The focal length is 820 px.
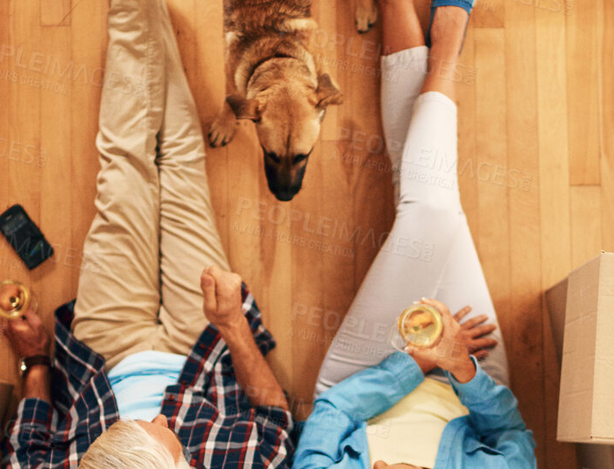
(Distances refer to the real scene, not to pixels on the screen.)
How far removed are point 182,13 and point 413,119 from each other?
704 mm

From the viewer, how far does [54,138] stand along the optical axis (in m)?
2.28

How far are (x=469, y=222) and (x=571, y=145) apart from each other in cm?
34

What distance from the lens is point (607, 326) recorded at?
154cm

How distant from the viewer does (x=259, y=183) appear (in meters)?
2.25

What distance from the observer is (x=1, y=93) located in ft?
7.53

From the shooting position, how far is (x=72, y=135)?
2278mm

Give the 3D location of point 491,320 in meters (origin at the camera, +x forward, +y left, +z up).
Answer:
(2.05, -0.46, -0.21)

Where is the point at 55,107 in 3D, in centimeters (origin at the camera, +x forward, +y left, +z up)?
(229, 70, 35)

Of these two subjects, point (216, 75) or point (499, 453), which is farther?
point (216, 75)

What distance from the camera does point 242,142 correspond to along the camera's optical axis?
2.26 m

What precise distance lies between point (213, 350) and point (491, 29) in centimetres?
114

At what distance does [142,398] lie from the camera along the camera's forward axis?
6.38 ft

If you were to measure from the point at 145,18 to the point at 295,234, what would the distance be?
681mm

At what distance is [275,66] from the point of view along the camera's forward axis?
80.2 inches

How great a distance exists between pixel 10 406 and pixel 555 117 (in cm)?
165

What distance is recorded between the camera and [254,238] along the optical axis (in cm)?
224

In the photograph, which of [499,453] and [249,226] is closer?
[499,453]

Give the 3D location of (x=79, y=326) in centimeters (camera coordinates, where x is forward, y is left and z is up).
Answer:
(209, 58, -24)

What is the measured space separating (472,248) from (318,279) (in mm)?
420
